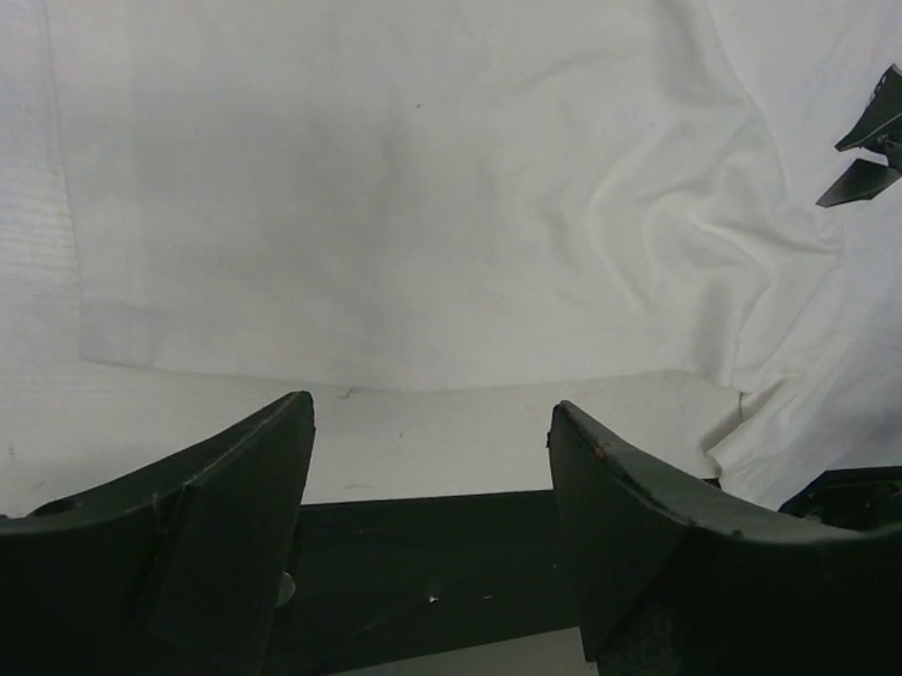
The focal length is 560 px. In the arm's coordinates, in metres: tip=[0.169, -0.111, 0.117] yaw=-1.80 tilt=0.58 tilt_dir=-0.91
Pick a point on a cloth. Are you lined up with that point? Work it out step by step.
Cloth: pixel (396, 193)
Spot straight below the gripper: (345, 282)
Offset right in the picture ≈ 0.024 m
Offset up in the picture ≈ 0.036 m
Picture right, in the arm's axes = (cos(yaw), sin(yaw)) = (cos(-1.80), sin(-1.80)) = (-0.227, -0.974)
Picture up, in the arm's axes = (-sin(yaw), cos(yaw)) = (0.974, -0.227)
Move = offset right * picture right + offset up * picture up = 0.024 * (-0.227, -0.974) + 0.036 * (0.974, -0.227) = (0.030, -0.032) m
Goal = tip + move = (0.169, -0.111) + (0.030, -0.032) = (0.199, -0.143) m
Length of the move = sqrt(0.030^2 + (-0.032)^2) = 0.044 m
Lined up (within 0.02 m)? 0.044 >= 0.02, so no
